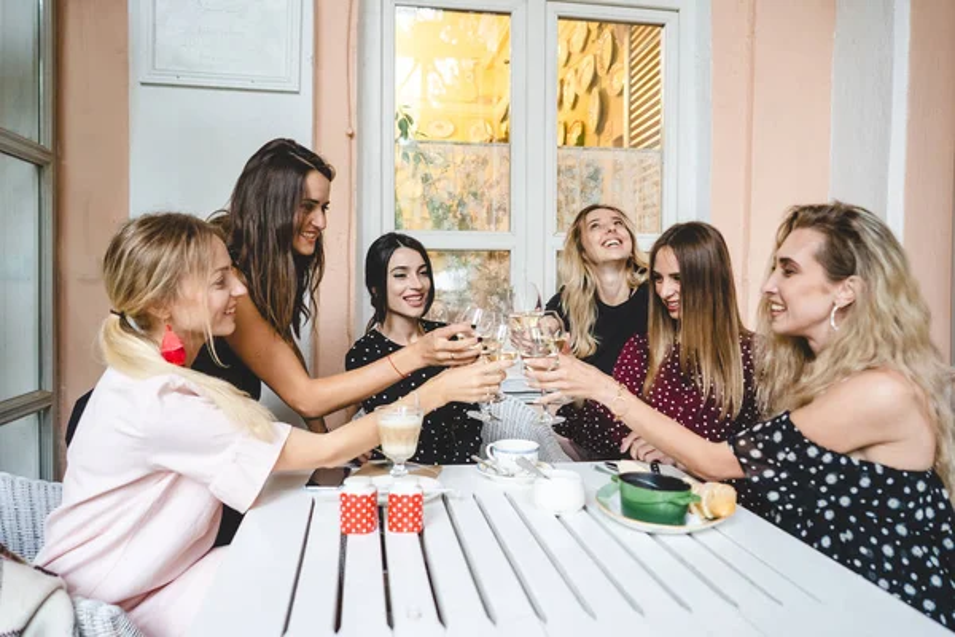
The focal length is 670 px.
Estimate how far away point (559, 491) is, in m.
1.306
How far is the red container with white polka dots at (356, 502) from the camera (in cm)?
118.2
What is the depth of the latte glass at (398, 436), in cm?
139.2
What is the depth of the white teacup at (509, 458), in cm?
157.6
